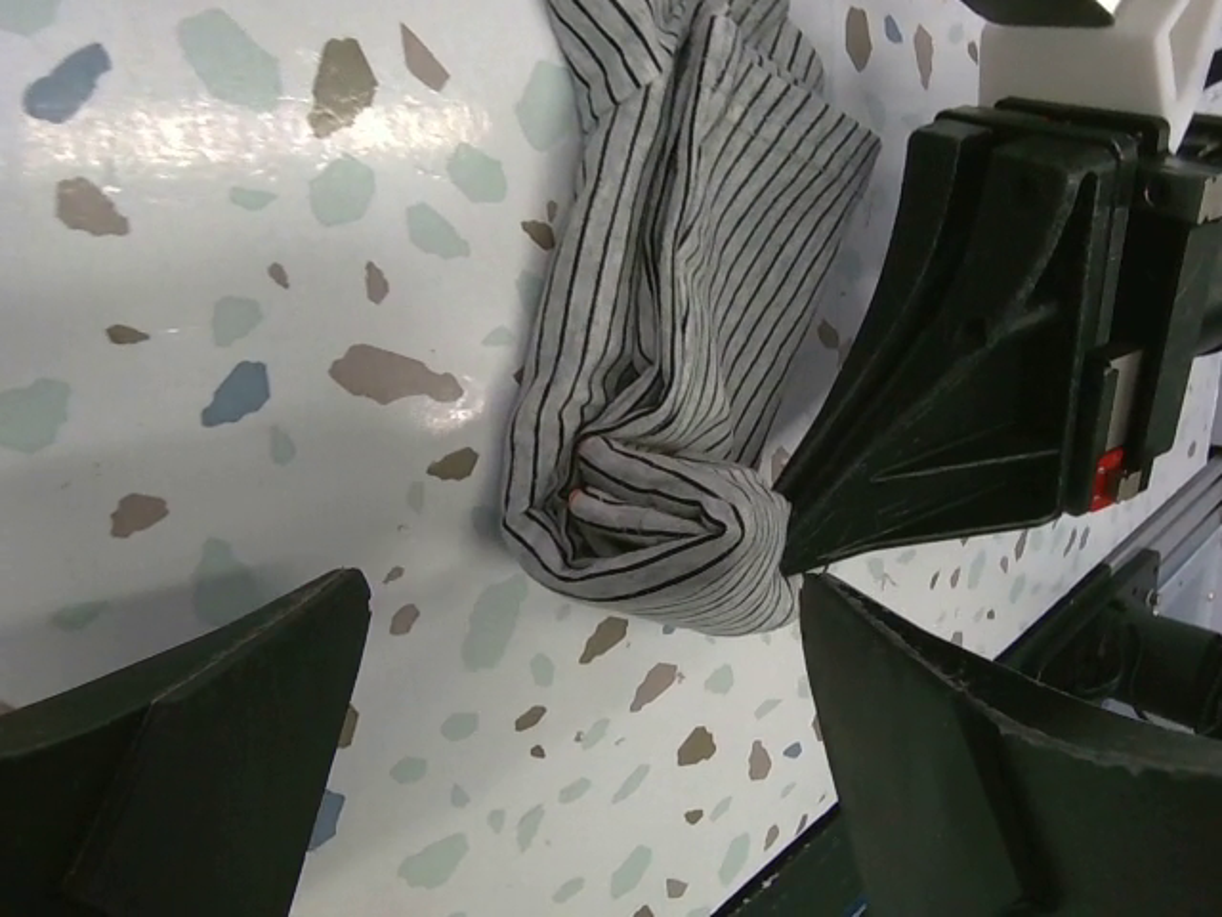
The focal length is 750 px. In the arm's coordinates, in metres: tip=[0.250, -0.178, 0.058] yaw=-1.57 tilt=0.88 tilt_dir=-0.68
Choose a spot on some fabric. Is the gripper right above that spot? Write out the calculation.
Fabric: at (722, 176)
Spot straight below the gripper: (466, 528)
Offset right in the picture ≈ 0.077 m
Offset up in the picture ≈ 0.091 m
Picture right, in the arm's axes = (cos(yaw), sin(yaw)) = (cos(-1.57), sin(-1.57)) = (0.001, -1.000)
Picture up, in the arm's axes = (-sin(yaw), cos(yaw)) = (1.000, 0.001)
Move = offset right × picture right + offset up × picture up = 0.077 × (0.001, -1.000) + 0.091 × (1.000, 0.001) = (0.091, -0.077) m
Target = tip + move = (0.250, -0.178) + (0.091, -0.077) = (0.341, -0.255) m
Length of the move = √(0.091² + (-0.077)²) = 0.119 m
Lined up (within 0.02 m)? 0.119 ≥ 0.02, so no
